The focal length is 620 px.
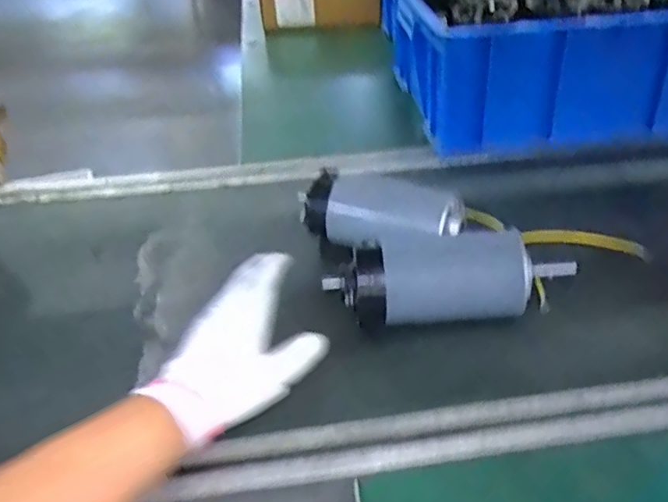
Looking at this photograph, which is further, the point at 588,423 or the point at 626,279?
the point at 626,279

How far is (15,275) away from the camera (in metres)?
0.72

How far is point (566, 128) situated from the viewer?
0.84 m

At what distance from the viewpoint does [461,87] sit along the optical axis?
78.9 centimetres

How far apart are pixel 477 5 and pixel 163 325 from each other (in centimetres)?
54.3

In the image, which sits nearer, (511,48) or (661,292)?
(661,292)

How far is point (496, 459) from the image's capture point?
1.498 feet

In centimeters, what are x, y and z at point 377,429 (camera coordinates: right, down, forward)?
(3.4, 13.8, 48.1)

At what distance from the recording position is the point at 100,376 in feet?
2.06

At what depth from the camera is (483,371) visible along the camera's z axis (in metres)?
0.56

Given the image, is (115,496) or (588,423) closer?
(115,496)

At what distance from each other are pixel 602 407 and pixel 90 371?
0.47 metres

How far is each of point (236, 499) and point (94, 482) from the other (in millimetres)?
111

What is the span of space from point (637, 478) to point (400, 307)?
22.6 centimetres

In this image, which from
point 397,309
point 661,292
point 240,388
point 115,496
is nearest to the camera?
point 115,496

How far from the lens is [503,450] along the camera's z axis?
463 mm

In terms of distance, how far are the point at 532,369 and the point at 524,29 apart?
1.420ft

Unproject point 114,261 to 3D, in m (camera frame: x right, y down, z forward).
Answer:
(-0.246, 0.012, 0.708)

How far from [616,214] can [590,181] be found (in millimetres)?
90

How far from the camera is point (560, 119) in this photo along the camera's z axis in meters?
0.83

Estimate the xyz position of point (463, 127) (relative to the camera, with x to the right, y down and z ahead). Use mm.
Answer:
(179, -170, 835)

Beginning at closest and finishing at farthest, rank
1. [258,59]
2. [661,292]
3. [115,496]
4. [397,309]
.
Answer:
[115,496] → [397,309] → [661,292] → [258,59]

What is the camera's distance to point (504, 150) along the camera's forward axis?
0.85 metres
